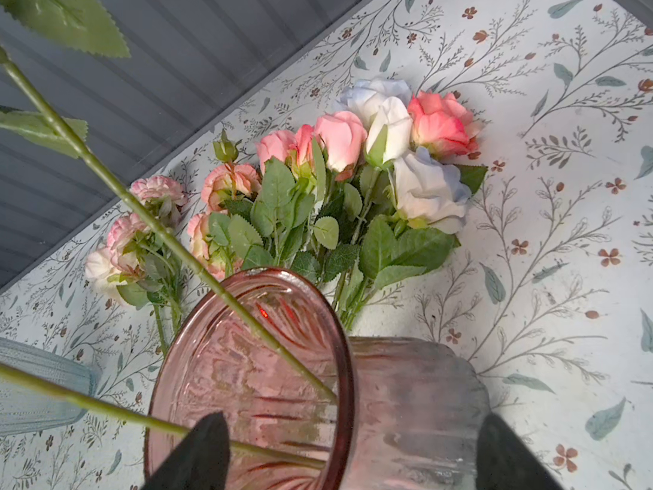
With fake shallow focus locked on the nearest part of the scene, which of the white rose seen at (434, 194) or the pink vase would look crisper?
The pink vase.

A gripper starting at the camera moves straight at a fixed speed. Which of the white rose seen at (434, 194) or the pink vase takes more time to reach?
The white rose.

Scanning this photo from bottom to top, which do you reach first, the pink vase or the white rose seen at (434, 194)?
The pink vase.

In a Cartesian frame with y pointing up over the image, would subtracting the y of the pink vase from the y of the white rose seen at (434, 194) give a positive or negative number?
Positive.

